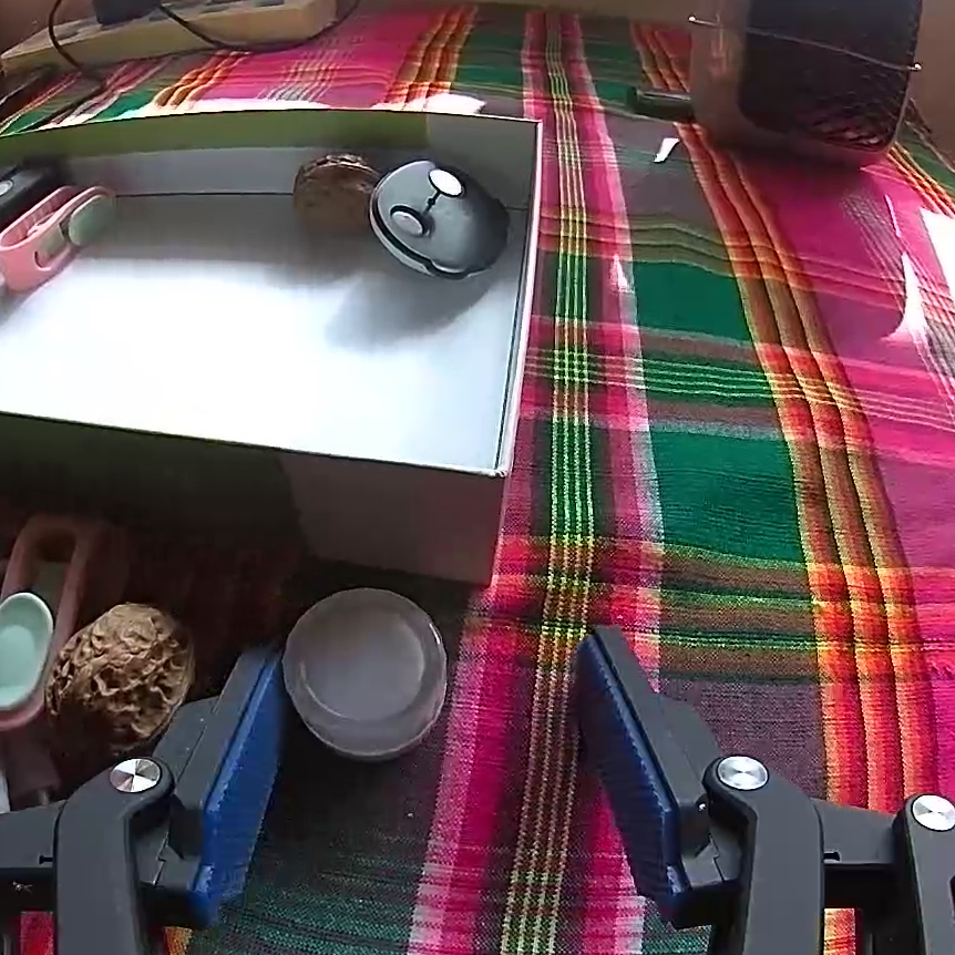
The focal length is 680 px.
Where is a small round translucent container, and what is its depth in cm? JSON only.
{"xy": [367, 671], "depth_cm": 10.6}
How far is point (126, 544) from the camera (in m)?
0.127
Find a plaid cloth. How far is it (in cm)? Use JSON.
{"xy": [824, 417], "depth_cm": 16.4}
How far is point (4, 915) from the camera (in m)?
0.059
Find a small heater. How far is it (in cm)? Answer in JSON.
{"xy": [813, 29], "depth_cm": 21.3}
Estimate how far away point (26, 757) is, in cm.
10.0
